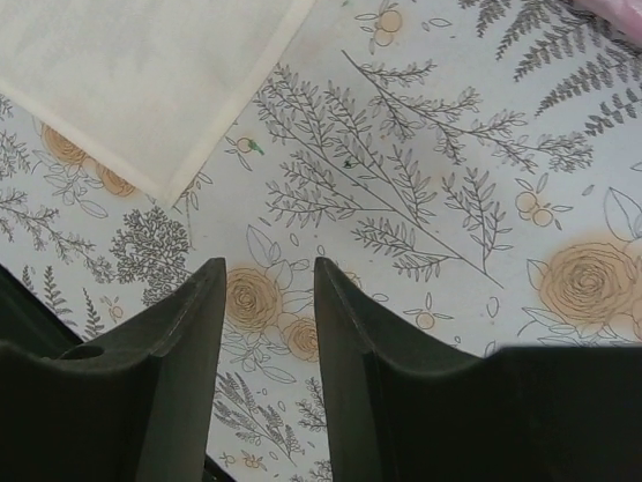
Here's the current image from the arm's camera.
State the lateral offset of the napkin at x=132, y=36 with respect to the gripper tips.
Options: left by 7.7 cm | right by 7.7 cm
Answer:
left by 7.7 cm
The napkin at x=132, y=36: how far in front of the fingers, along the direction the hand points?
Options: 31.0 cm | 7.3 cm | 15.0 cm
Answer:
15.0 cm
